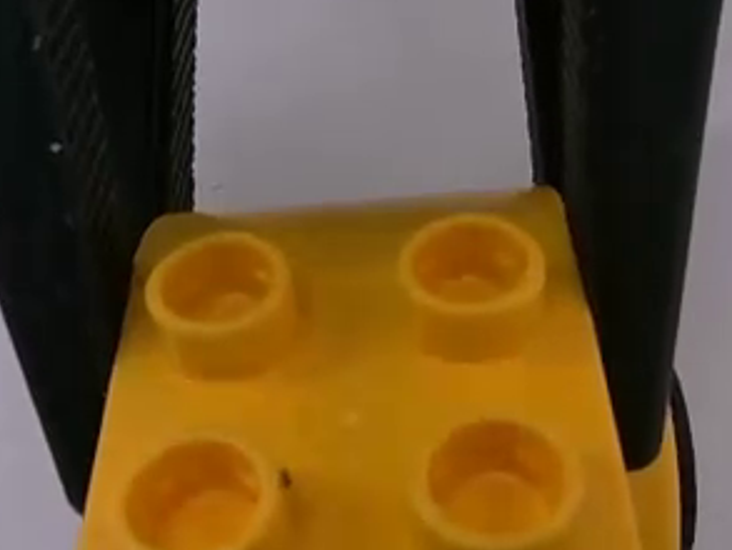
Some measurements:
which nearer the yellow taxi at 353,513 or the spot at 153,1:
yellow taxi at 353,513
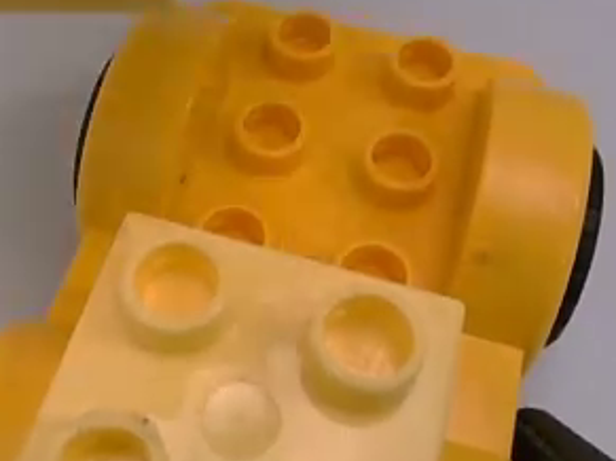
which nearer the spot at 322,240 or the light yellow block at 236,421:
light yellow block at 236,421
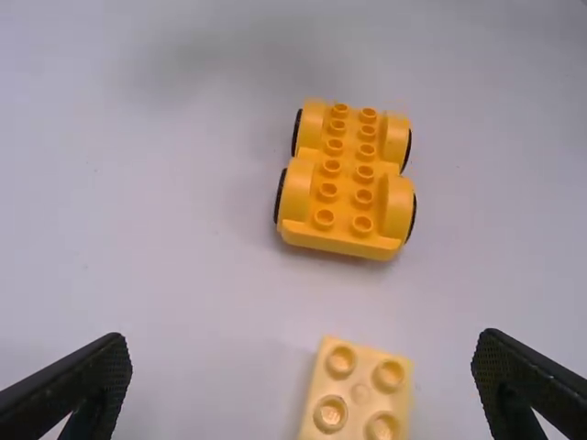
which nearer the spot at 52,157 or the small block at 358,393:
small block at 358,393
